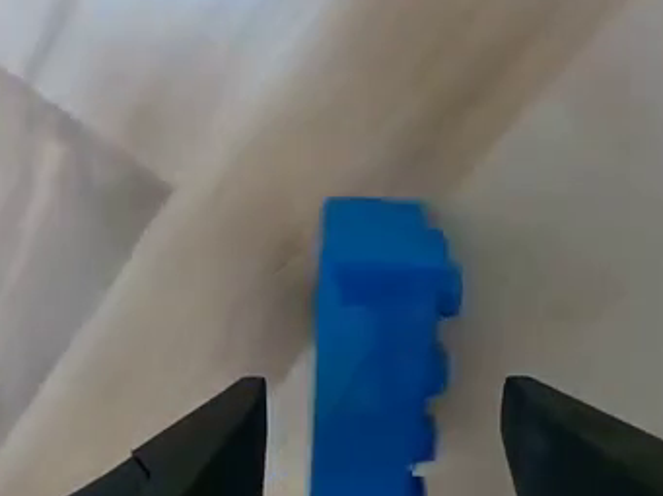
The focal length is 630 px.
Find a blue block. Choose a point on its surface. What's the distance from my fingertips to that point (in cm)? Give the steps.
Where the fingertips would meet: pixel (383, 413), depth ≈ 11.0 cm
Blue block: pixel (376, 376), depth ≈ 10.4 cm
Forward = object depth - fingertip depth = 10.4 - 11.0 = -0.6 cm
Right of the fingertips ≈ -0.2 cm
Down from the fingertips ≈ -0.7 cm
Straight-line distance = √(forward² + right² + down²) = √((-0.6)² + (-0.2)² + (-0.7)²) = 0.9 cm
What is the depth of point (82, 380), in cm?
14.5
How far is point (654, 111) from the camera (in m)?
0.12
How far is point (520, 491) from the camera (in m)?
0.10
